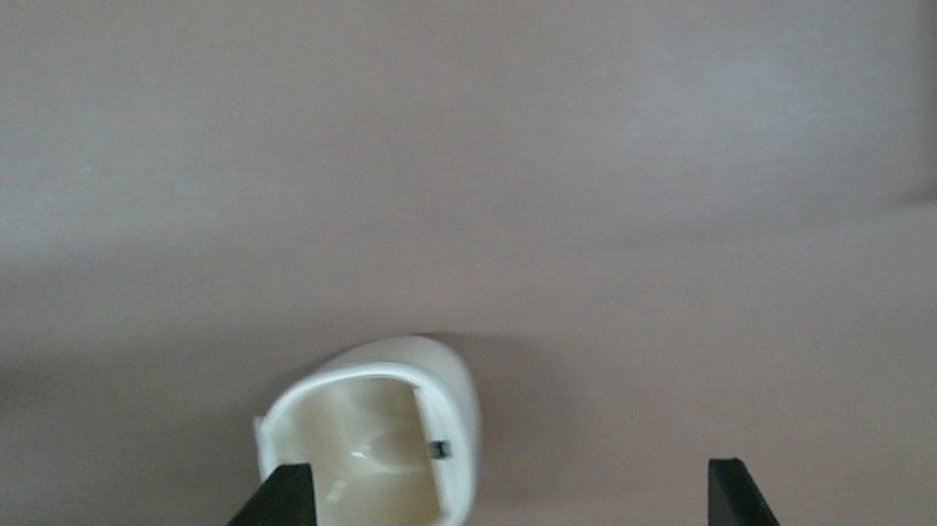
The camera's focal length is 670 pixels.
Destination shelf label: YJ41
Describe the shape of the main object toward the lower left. It is hollow, with a roughly square opening that has rounded corners.
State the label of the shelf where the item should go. The item should go to the shelf labeled YJ41.
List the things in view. White hollow object, two dark gripper fingertips, plain surface
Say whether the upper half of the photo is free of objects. Yes, the upper half shows no objects.
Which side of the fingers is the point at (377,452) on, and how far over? Estimate: 5.0 inches to the left.
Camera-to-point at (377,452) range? Estimated at 19.1 inches.
